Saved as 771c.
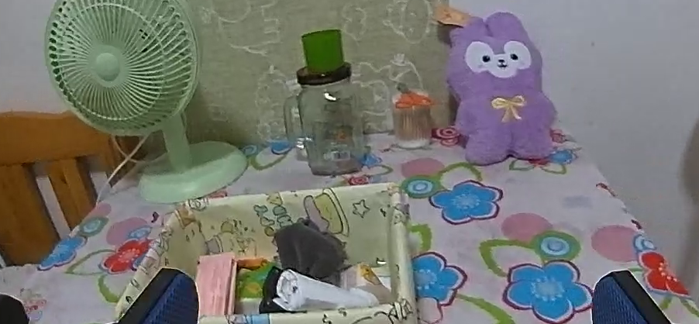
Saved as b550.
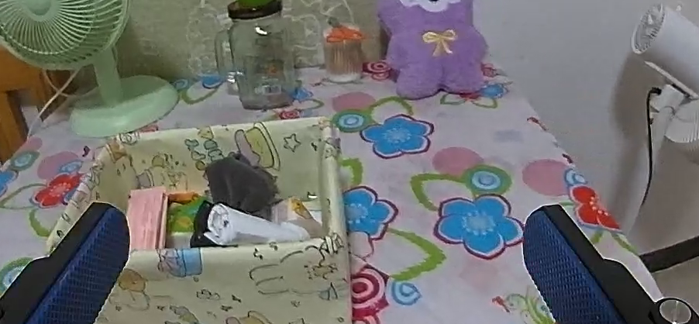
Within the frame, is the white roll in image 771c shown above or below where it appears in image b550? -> below
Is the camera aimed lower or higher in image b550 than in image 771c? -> lower
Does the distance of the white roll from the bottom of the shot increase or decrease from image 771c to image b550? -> increase
